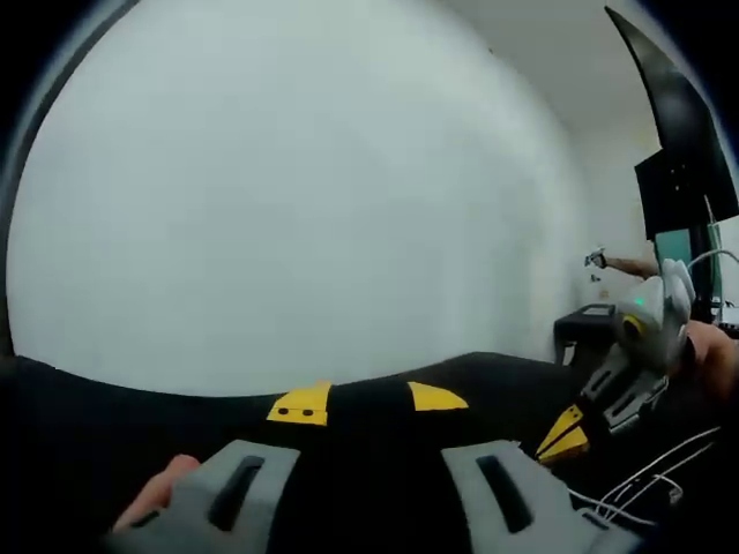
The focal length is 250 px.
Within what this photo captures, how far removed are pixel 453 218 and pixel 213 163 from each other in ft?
1.62

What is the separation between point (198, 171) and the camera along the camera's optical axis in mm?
261

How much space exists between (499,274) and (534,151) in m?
0.77

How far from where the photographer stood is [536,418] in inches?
8.68

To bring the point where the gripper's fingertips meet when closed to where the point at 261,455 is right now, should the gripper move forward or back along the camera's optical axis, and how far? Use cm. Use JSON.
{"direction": "back", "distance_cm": 7.5}

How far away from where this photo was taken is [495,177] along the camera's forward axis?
66.2 cm

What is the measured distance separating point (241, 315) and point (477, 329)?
0.53 m

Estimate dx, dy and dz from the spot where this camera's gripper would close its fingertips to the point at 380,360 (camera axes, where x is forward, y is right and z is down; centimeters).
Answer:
(29.1, 1.0, 9.5)

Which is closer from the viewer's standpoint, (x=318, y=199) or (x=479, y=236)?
(x=318, y=199)

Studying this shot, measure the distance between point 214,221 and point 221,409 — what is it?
25.3 centimetres

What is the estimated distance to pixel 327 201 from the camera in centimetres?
37.3

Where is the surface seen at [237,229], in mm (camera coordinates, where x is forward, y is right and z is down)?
(297, -194, -68)

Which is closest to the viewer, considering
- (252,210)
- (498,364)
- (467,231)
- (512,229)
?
(252,210)

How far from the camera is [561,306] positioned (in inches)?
38.33

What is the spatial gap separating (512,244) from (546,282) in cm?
35.3

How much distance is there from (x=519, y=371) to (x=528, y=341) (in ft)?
1.53

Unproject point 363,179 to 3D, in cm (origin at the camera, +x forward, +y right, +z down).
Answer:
(41.1, -2.3, -17.5)

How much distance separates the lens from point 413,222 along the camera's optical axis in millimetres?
468

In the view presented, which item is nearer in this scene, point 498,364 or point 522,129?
point 498,364

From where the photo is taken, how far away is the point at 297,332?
0.34 m

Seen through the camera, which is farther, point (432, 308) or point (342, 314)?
point (432, 308)

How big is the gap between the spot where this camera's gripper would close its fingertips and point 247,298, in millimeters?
250

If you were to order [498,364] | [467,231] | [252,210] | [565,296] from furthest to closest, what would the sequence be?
[565,296] > [467,231] > [498,364] > [252,210]

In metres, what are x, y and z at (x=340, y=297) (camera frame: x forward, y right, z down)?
(0.379, -0.056, 0.030)

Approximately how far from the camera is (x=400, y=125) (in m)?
0.47

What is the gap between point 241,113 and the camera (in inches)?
11.43

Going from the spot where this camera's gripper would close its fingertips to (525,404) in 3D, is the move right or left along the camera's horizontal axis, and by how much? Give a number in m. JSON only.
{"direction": "right", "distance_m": 0.212}
